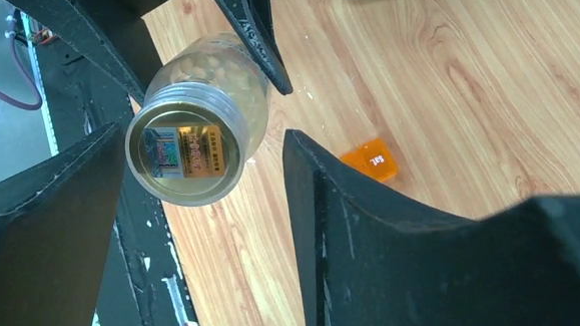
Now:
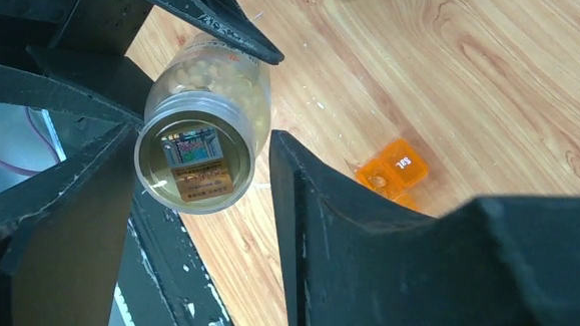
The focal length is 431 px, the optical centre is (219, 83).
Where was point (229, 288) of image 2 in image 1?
[189, 249]
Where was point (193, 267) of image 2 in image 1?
[157, 224]
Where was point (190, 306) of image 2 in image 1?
[146, 260]
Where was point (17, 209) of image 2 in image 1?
on the gripper
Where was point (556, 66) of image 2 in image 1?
[524, 102]
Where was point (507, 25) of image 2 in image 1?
[491, 57]
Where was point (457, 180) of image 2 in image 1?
[419, 184]
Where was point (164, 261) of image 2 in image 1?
[129, 214]
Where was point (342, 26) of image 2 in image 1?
[344, 27]
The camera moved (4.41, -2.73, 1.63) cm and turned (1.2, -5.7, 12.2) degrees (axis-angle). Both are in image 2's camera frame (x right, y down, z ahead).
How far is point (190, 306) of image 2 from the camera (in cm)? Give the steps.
Same point in image 1: (146, 260)
Lens distortion: small
Without the rotation = (146, 260) rotated by (-1.2, 5.7, -12.2) degrees = (229, 276)
Parallax in x = 229 - 190 = 39 px
Pixels from centre = 229 - 219 = 10 px
Depth = (focal length * move right - pixels from centre * move ahead) / parallax = (431 * 4.41 - 10 * 1.63) / 39 = (1900.71 - 16.3) / 39 = 1884.41 / 39 = 48.3 cm
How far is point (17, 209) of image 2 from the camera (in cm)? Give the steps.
Same point in image 1: it moves with the camera, so can't triangulate
Depth by eye: about 7.8 cm
